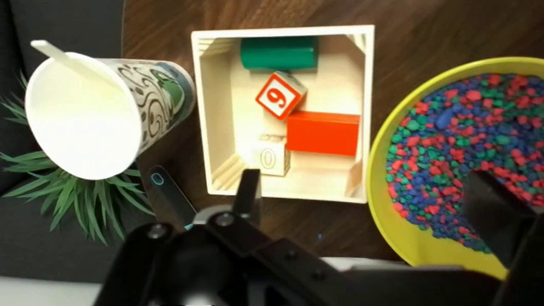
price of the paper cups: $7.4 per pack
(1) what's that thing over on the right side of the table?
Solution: it's a yellow bowl filled with small colorful pieces.
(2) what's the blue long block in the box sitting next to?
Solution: the long blocks in there are red and green, not blue.
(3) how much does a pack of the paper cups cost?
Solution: $7.4 per pack
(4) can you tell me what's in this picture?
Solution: a dark wooden table seen from above holds a paper cup, a pale box with colorful blocks inside, and a yellow bowl full of small multicolored bits, with a spiky green plant at the left and black gripper parts at the bottom.
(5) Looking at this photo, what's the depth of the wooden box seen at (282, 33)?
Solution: Around 10.6 in
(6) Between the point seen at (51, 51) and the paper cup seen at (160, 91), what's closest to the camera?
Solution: The point seen at (51, 51)
